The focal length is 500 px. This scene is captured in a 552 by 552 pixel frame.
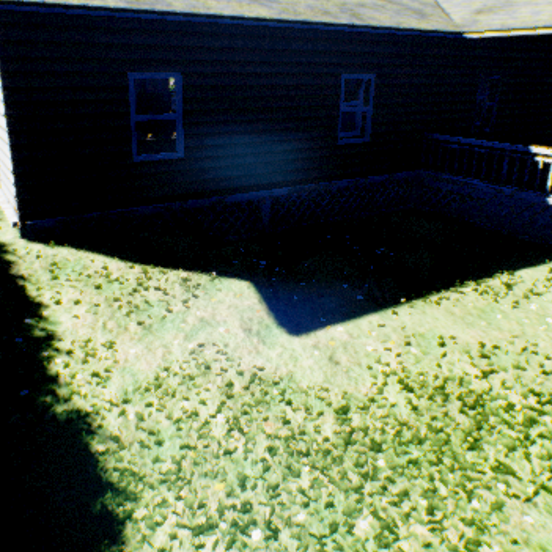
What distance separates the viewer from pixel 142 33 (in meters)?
8.44

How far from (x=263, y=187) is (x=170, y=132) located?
1021 centimetres

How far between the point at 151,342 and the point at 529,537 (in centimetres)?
450

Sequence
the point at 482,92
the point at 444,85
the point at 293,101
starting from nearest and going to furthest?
the point at 293,101 → the point at 444,85 → the point at 482,92

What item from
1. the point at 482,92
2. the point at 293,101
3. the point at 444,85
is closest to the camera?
the point at 293,101

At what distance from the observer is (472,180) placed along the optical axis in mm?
12485

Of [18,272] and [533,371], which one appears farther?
[18,272]

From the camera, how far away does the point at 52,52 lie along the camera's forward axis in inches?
305

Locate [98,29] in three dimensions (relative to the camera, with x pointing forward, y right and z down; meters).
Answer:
(8.01, -3.02, -4.19)

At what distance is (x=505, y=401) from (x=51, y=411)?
5105 millimetres

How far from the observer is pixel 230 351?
6681 mm

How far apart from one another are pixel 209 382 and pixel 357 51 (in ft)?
28.4

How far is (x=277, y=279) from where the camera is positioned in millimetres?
8607

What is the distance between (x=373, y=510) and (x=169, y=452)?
6.50ft

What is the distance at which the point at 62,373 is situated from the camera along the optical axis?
19.4ft

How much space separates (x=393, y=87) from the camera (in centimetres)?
1223

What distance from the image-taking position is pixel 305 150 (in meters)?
11.3

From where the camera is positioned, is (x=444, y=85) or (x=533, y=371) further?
(x=444, y=85)

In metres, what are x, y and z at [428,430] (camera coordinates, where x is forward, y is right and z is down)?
(5.54, 1.57, 1.58)

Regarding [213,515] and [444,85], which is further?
[444,85]

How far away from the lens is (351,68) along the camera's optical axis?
11.3 meters

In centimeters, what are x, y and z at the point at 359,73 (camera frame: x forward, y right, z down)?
(1147, 191, -476)

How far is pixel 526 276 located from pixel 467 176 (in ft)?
15.1
